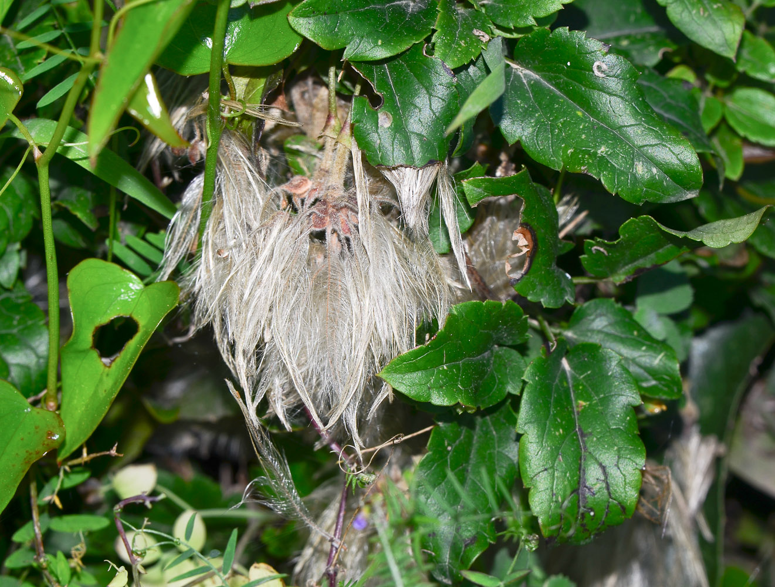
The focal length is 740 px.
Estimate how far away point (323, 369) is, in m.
0.181
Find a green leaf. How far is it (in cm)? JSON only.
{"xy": [593, 118], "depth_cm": 17.5}
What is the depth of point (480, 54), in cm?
17.6
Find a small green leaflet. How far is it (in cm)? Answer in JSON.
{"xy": [581, 442], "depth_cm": 17.8}
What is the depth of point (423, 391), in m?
0.166
